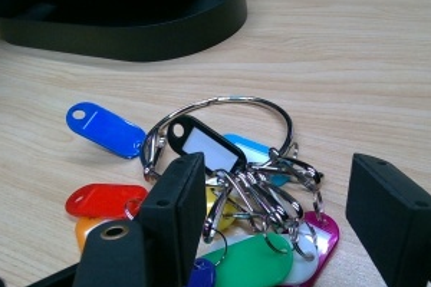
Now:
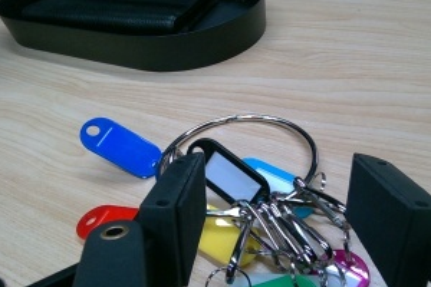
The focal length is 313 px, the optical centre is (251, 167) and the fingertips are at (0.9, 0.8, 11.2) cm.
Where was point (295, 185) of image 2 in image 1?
[270, 156]
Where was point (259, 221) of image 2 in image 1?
[236, 189]
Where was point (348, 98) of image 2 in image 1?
[324, 77]
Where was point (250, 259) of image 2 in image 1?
[228, 224]
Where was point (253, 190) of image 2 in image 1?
[231, 162]
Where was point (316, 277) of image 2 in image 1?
[288, 235]
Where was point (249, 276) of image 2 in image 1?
[225, 236]
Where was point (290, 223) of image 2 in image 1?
[266, 189]
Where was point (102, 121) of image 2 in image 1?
[87, 105]
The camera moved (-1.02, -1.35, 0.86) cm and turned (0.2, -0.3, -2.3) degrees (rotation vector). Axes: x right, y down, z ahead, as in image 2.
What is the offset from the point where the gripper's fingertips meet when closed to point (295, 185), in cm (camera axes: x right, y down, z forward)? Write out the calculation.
Same point in image 1: (270, 156)
Lens distortion: small
With the camera's turn undone = (270, 156) rotated by (-0.2, 0.3, 2.3) degrees = (272, 158)
Shift in y = 158 - 185 = -27 px
Pixels from centre = 158 - 167 = -9 px
Depth = (focal length * move down - pixels from centre * move ahead) / shift = (313 * (-1.35) - (-9) * 0.86) / (-27) = (-422.55 - (-7.74)) / (-27) = -414.81 / (-27) = 15.4 cm
Right of the camera = (x - centre x) * depth / focal length = (295 - 251) * 15.4 / 313 = 2.2 cm
Down from the camera = (y - centre y) * depth / focal length = (185 - 167) * 15.4 / 313 = 0.9 cm
Offset = (right, down, depth) - fingertips = (2.2, 0.9, 15.4) - (0.9, 0.8, 11.2) = (1.3, 0.1, 4.2) cm
Between the fingers? no
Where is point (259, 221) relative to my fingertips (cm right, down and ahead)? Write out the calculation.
Same point in image 1: (236, 189)
Lens distortion: small
With the camera's turn undone = (236, 189) rotated by (-0.2, 0.3, 2.3) degrees = (237, 190)
Shift in y = 190 - 221 = -31 px
Pixels from centre = 190 - 167 = 23 px
Depth = (focal length * move down - pixels from centre * move ahead) / shift = (313 * (-1.35) - 23 * 0.86) / (-31) = (-422.55 - 19.78) / (-31) = -442.33 / (-31) = 14.3 cm
Right of the camera = (x - centre x) * depth / focal length = (259 - 251) * 14.3 / 313 = 0.4 cm
Down from the camera = (y - centre y) * depth / focal length = (221 - 167) * 14.3 / 313 = 2.5 cm
Offset = (right, down, depth) - fingertips = (0.4, 2.5, 14.3) - (0.9, 0.8, 11.2) = (-0.5, 1.7, 3.1) cm
Between the fingers? no
